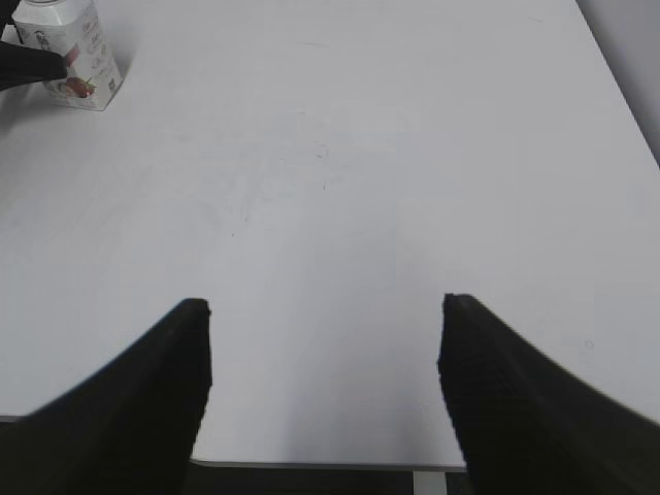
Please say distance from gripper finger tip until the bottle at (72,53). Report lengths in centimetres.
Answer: Approximately 42.4cm.
